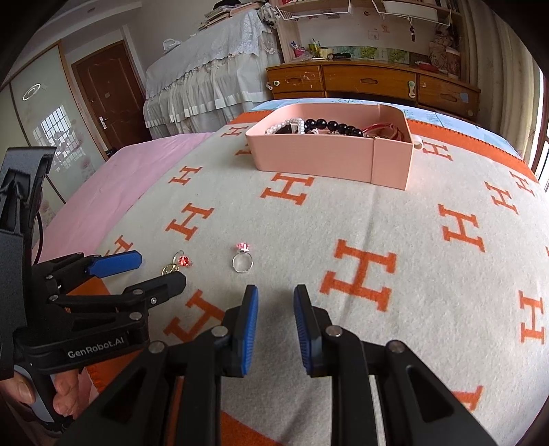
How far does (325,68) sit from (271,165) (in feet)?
3.327

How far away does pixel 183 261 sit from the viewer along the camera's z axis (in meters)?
0.166

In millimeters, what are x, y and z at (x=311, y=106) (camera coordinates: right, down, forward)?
(52, -191, 262)

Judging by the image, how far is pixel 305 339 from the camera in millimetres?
76

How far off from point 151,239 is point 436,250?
0.272 m

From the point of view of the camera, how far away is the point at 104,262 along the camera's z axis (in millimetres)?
142

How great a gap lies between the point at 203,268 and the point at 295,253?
0.247 feet

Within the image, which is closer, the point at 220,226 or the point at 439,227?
the point at 439,227

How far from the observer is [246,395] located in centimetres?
9.4

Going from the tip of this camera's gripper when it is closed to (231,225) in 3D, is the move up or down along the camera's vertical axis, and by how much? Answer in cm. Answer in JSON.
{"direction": "up", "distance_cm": 4.6}

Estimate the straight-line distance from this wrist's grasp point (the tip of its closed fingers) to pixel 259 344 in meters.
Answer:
0.034

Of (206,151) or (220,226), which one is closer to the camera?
(220,226)

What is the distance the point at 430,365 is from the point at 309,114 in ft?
1.064

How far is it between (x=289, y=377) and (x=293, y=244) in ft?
0.311

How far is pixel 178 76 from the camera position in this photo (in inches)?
48.05

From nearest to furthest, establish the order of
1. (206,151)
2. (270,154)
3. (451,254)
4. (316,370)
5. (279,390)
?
(316,370) → (279,390) → (451,254) → (270,154) → (206,151)

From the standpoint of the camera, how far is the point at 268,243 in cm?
16.4

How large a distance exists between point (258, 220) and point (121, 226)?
219mm

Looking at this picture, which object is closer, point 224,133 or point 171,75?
point 224,133

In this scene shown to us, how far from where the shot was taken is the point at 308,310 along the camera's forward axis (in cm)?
9.2

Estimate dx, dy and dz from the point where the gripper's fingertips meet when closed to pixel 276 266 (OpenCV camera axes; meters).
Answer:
(-0.001, -0.016, 0.020)

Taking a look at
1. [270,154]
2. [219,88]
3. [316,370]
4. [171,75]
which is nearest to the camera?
[316,370]

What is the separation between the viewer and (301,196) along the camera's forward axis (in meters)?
0.193

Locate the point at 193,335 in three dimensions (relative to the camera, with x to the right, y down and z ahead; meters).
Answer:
(-0.056, 0.068, 0.126)

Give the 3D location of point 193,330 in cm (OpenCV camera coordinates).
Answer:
(-5.7, 6.5, 12.8)

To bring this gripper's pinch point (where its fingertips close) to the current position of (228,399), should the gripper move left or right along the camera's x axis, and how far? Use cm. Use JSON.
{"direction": "left", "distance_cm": 2.8}

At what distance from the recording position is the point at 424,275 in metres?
0.115
